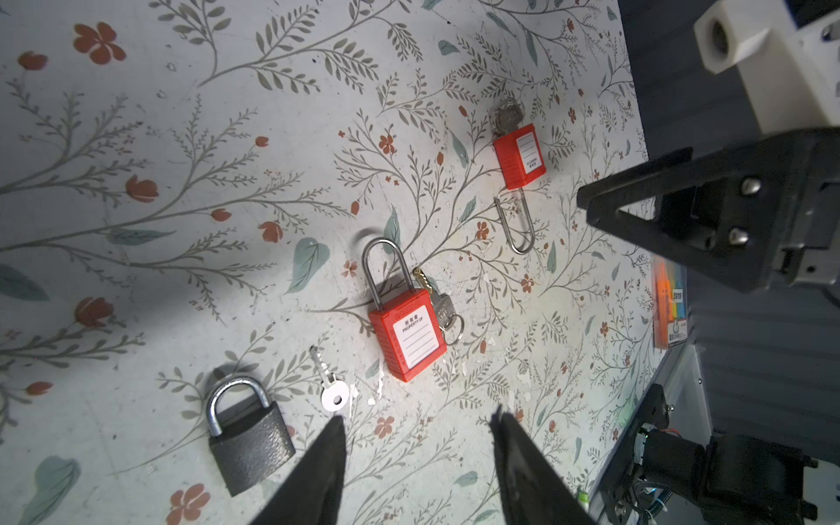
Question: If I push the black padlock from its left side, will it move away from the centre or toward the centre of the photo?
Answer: Toward the centre

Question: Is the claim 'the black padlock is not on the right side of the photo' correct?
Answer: Yes

